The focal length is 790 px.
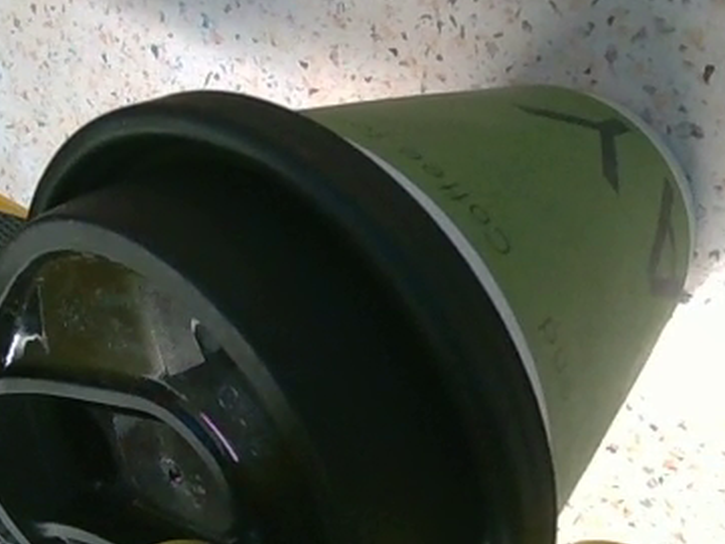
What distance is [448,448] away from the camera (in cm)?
8.0

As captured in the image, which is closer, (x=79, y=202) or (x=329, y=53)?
(x=79, y=202)

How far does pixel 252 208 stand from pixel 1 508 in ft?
0.203

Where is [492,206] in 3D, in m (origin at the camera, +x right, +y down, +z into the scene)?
(0.016, -0.008, 0.095)

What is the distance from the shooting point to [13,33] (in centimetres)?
30.3

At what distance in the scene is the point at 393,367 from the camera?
0.256ft

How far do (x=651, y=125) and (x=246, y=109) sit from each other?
10.8 cm

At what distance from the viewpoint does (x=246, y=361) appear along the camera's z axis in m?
0.074

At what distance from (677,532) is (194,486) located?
146mm

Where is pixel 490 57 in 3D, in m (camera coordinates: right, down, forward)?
(0.030, -0.050, 0.183)

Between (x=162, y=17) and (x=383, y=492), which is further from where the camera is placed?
(x=162, y=17)

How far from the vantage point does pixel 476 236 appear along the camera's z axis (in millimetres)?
88

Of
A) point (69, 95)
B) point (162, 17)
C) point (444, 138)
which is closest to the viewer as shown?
point (444, 138)

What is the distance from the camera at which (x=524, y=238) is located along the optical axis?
9.5 centimetres

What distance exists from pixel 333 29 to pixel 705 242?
10.8 centimetres

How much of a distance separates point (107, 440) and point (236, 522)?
28mm

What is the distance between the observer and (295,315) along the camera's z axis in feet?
0.249

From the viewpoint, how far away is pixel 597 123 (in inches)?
5.65

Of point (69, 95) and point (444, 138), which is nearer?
point (444, 138)

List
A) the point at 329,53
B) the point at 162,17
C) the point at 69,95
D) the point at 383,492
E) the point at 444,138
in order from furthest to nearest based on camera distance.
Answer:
the point at 69,95 > the point at 162,17 > the point at 329,53 > the point at 444,138 > the point at 383,492

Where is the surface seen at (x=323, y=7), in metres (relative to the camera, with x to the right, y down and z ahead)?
(-0.010, -0.069, 0.208)

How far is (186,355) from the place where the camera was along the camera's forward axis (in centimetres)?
8.4
